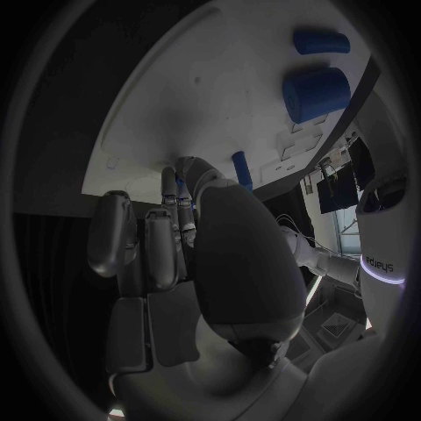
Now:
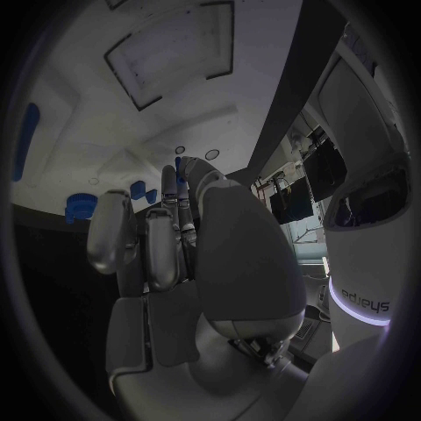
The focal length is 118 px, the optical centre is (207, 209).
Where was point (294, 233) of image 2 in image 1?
[341, 223]
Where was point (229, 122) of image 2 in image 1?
[304, 153]
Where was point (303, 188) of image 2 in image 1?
[349, 175]
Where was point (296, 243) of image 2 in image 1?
[342, 234]
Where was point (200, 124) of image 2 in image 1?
[292, 157]
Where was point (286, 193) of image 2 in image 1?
[333, 180]
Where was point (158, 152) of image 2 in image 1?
[269, 168]
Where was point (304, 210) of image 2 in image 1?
[351, 198]
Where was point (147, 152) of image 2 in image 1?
[264, 168]
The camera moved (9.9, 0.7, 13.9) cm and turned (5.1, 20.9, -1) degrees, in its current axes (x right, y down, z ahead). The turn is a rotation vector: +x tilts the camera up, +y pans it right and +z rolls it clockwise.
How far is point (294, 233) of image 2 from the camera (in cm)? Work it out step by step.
Same point in image 1: (341, 223)
Lens distortion: too large to triangulate
Depth by eye ≈ 289.4 cm
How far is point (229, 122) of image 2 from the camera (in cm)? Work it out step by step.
Same point in image 1: (304, 153)
Lens distortion: too large to triangulate
Depth by eye ≈ 11.9 cm
